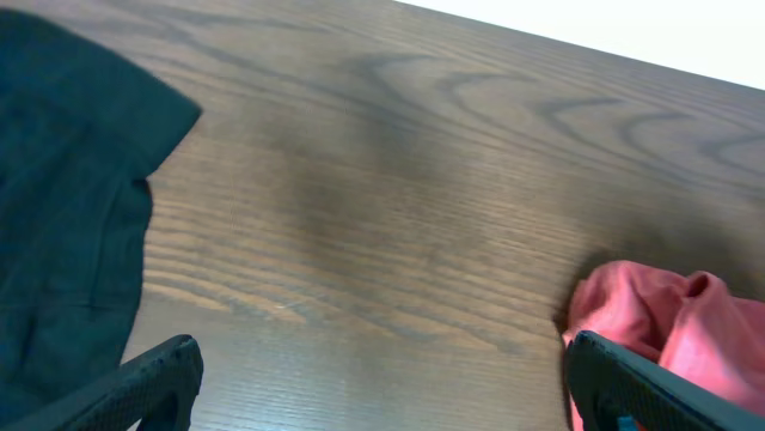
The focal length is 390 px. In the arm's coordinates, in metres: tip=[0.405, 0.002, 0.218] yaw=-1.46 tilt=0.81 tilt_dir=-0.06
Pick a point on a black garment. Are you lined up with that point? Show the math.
Black garment: pixel (97, 121)
Spot straight below the gripper: (332, 353)
Offset right in the picture ≈ -0.213 m
Offset up in the picture ≈ 0.187 m
Picture right, in the arm's axes = (cos(yaw), sin(yaw)) = (cos(-1.46), sin(-1.46)) = (0.111, -0.994)
Picture up, in the arm's axes = (-sin(yaw), cos(yaw)) = (0.994, 0.111)
Move = offset right × picture right + offset up × picture up = -0.213 × (0.111, -0.994) + 0.187 × (0.994, 0.111) = (0.162, 0.232) m
New position = tip + move = (0.405, 0.002) + (0.162, 0.232) = (0.567, 0.234) m
Distance to move = √(0.162² + 0.232²) = 0.283 m
Lined up (within 0.02 m)? 0.283 ≥ 0.02, so no
